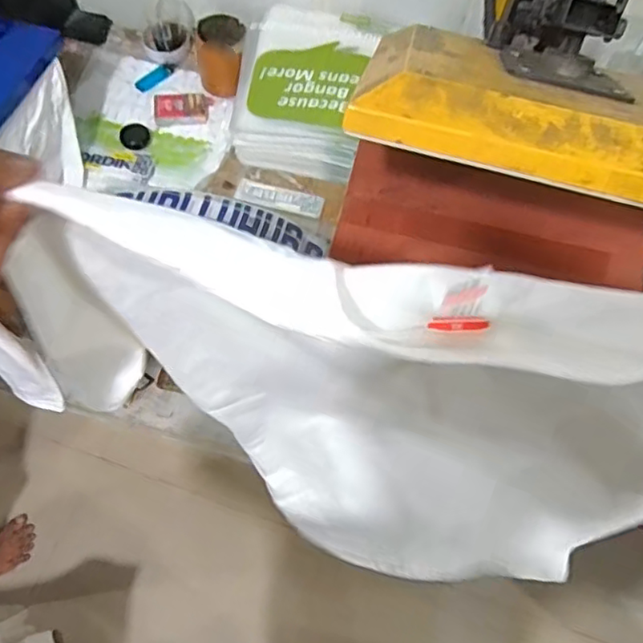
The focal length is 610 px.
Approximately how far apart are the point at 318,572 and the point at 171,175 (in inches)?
36.60

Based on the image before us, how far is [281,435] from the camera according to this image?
68.4 cm

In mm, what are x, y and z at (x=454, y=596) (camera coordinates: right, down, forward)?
(333, 691, 1508)

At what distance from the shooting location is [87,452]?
58.25 inches

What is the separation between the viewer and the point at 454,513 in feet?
2.373

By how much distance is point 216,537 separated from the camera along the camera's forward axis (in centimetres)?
142.7

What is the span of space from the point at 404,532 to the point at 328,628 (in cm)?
71.1

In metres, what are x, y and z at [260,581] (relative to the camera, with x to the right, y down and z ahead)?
(-0.141, 0.601, 1.374)

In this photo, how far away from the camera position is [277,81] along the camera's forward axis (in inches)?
37.27

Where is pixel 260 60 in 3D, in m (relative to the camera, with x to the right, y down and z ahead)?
(-0.097, -0.403, 0.962)

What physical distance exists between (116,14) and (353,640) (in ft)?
4.449

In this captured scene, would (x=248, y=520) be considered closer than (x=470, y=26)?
No

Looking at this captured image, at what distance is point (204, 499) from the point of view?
1.463 metres

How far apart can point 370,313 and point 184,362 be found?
0.713 feet

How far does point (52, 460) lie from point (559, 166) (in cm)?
137.5

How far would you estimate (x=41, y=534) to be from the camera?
4.629 feet

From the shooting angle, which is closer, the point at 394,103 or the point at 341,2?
the point at 394,103

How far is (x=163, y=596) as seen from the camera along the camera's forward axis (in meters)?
1.380

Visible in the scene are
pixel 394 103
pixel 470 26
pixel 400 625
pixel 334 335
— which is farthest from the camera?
pixel 400 625

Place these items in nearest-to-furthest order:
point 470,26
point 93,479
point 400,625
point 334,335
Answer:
point 334,335 → point 470,26 → point 400,625 → point 93,479

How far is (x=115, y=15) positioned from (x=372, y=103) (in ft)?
2.734

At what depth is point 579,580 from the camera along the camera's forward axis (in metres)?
1.478

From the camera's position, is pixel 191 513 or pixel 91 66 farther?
pixel 191 513
